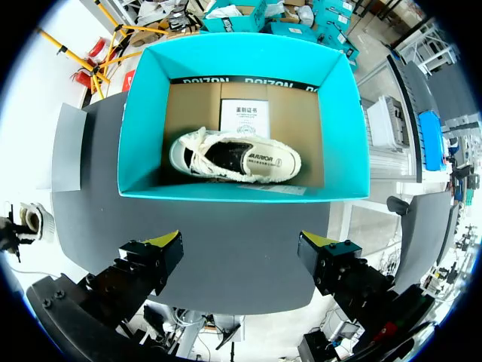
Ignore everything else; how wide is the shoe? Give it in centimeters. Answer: 8.1
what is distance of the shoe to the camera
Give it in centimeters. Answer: 26.5
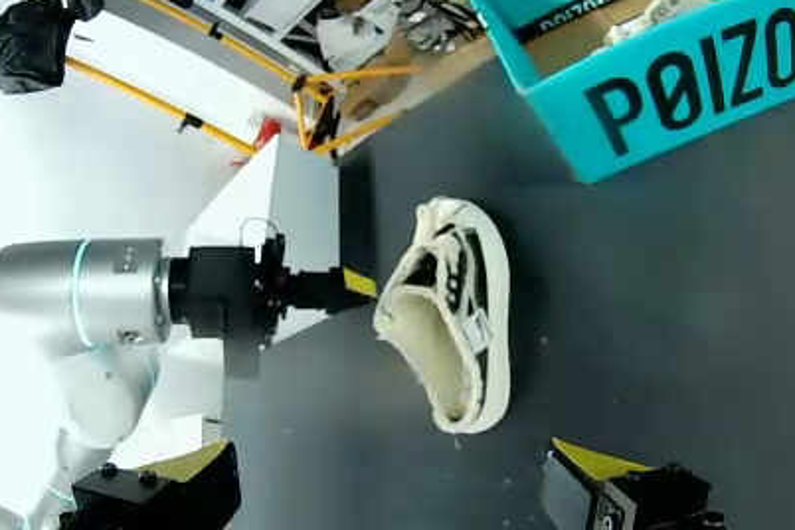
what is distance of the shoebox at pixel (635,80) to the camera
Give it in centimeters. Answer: 26.6
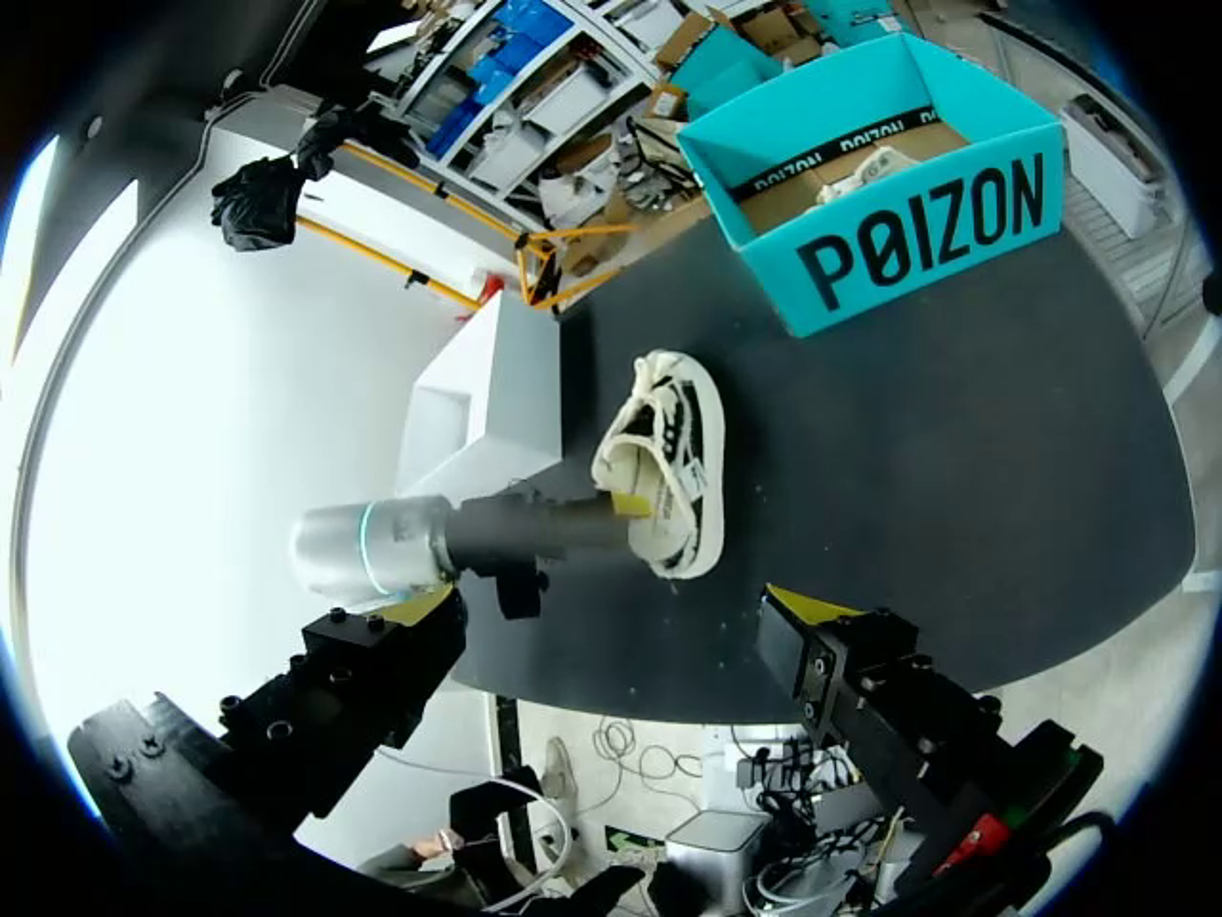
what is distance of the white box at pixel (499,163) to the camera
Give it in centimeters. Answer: 169.1
